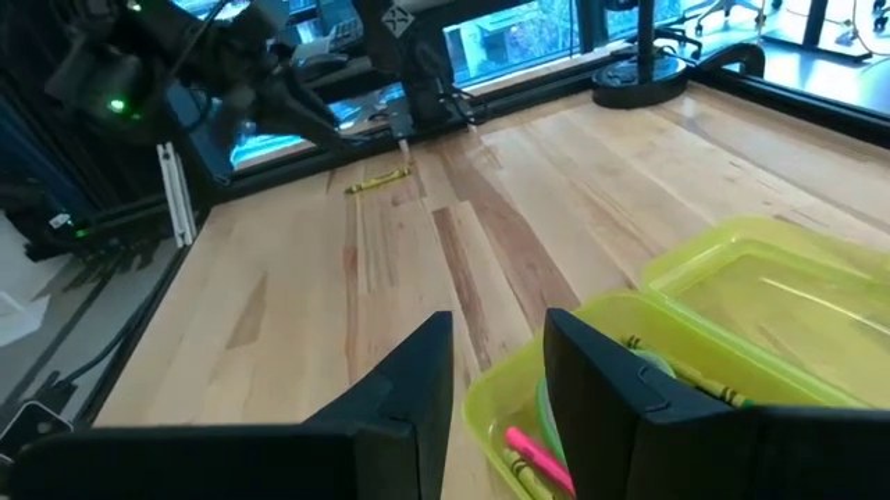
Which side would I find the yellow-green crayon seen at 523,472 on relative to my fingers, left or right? right
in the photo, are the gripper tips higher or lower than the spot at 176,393 higher
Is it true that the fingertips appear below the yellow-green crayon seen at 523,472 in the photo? no
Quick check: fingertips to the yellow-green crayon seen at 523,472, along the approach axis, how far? 8.8 centimeters
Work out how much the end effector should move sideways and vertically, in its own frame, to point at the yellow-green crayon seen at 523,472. right by 2.7 centimeters and down by 14.1 centimeters
